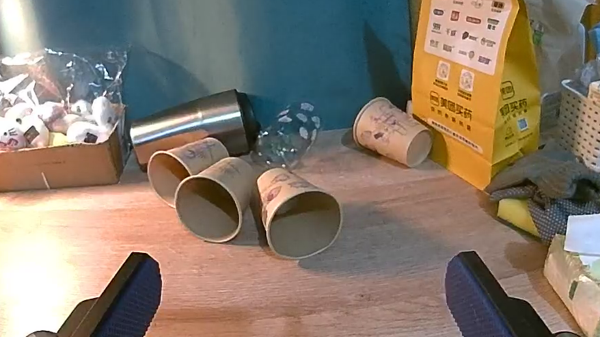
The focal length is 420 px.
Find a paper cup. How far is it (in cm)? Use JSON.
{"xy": [178, 163], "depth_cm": 48.1}
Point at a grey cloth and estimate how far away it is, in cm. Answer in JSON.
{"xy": [557, 184], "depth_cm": 33.1}
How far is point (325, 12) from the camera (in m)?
0.567
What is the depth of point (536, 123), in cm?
43.7
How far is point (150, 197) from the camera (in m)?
0.488
